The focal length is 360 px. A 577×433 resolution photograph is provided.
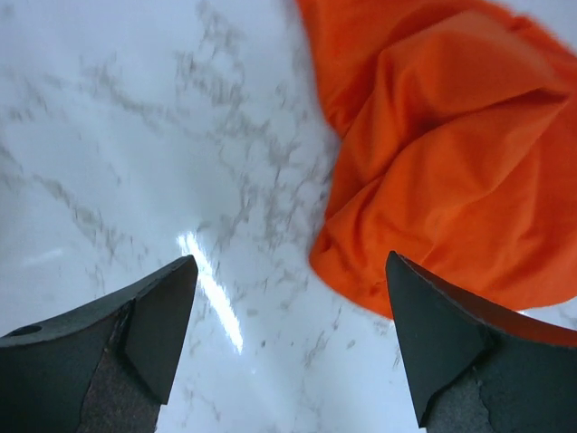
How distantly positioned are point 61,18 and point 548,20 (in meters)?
0.45

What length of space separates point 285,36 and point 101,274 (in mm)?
266

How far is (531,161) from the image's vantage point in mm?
336

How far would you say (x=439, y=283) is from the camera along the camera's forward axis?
11.0 cm

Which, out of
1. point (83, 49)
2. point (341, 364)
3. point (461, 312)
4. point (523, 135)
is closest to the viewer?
point (461, 312)

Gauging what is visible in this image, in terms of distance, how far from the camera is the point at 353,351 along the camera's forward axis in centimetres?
35.1

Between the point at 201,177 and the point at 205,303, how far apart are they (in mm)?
115

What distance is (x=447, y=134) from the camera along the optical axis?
26.7 centimetres

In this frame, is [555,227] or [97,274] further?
[555,227]

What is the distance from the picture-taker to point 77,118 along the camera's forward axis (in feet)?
0.97

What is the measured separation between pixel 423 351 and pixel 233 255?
0.777ft

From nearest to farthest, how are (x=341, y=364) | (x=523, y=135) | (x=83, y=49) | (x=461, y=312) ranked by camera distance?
(x=461, y=312), (x=523, y=135), (x=83, y=49), (x=341, y=364)

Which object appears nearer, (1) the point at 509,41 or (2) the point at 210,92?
(1) the point at 509,41

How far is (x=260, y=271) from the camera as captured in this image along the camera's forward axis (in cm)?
33.1

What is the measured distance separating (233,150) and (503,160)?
21.9 cm

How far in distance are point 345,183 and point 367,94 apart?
78 millimetres

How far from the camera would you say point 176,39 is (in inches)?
11.92

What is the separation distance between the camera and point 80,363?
0.229 ft

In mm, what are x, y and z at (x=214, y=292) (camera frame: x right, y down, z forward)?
(-68, 69, 326)

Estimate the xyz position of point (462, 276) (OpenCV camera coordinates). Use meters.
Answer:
(0.170, 0.059, 0.343)

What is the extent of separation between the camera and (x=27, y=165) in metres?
0.29

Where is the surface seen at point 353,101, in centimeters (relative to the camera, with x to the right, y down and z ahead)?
(5.6, -10.0, 30.6)
